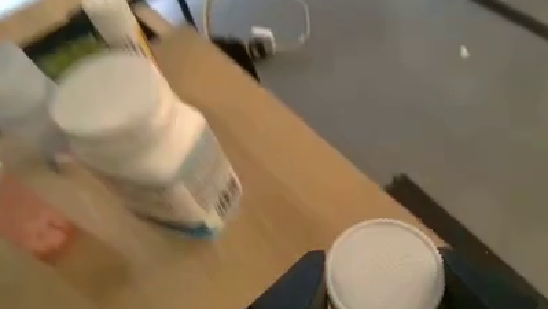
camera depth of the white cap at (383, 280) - 8.8 cm.
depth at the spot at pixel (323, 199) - 22.1 cm.
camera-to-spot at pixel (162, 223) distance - 21.3 cm.
